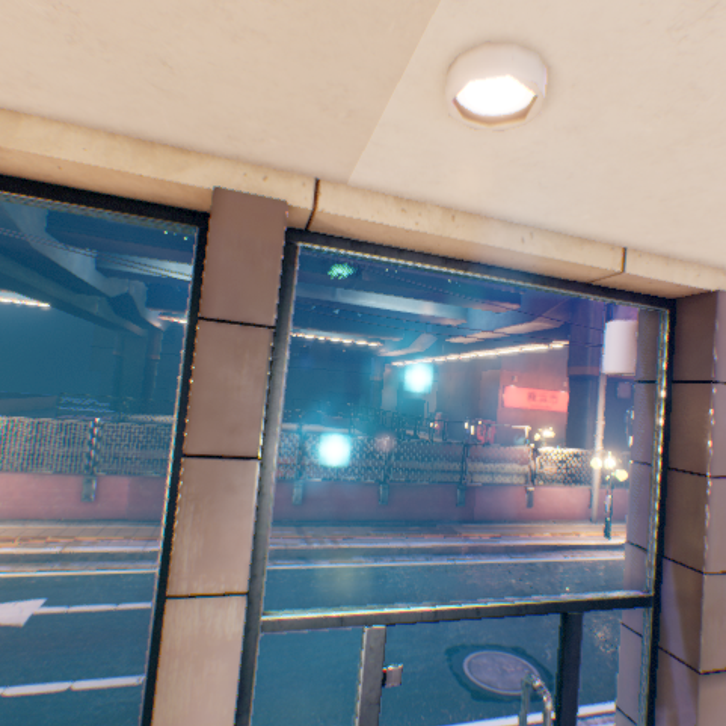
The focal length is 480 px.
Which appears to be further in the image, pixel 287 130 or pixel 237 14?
pixel 287 130

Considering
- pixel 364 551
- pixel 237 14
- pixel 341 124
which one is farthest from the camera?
pixel 364 551

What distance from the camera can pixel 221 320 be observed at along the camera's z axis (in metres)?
2.13

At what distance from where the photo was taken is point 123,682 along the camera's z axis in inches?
235

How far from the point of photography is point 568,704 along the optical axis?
9.03 ft

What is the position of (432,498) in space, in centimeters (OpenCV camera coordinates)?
(201, 385, 1352)

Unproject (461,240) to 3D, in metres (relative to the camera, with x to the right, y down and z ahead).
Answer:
(0.51, -0.62, 2.43)

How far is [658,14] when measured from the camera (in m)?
1.10

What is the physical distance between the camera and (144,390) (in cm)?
4226

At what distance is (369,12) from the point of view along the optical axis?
1239mm

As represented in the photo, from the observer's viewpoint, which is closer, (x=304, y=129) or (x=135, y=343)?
(x=304, y=129)

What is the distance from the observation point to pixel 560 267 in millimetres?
2683

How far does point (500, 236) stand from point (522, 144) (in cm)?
76

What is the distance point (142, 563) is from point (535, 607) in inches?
355

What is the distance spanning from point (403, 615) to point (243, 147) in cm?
239

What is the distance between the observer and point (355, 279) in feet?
63.0

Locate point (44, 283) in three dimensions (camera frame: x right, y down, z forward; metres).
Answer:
(-12.63, -3.20, 20.75)

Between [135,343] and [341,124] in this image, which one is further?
[135,343]

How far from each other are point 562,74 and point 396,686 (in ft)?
22.3

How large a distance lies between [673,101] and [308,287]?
23183 millimetres

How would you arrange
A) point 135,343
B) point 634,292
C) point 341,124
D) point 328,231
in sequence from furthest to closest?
1. point 135,343
2. point 634,292
3. point 328,231
4. point 341,124

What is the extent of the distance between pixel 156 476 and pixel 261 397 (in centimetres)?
1123

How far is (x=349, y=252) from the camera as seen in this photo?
2.56 metres
